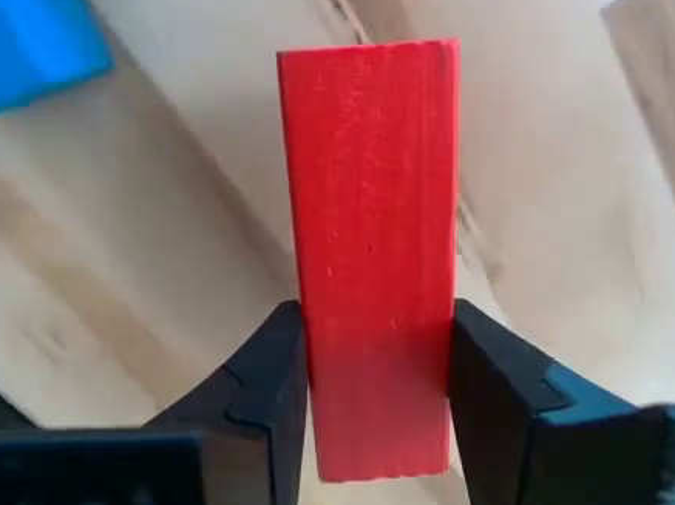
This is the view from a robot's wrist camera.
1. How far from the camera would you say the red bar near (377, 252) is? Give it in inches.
3.4in.
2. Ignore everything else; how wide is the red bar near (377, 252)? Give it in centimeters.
Best guess: 2.7cm.
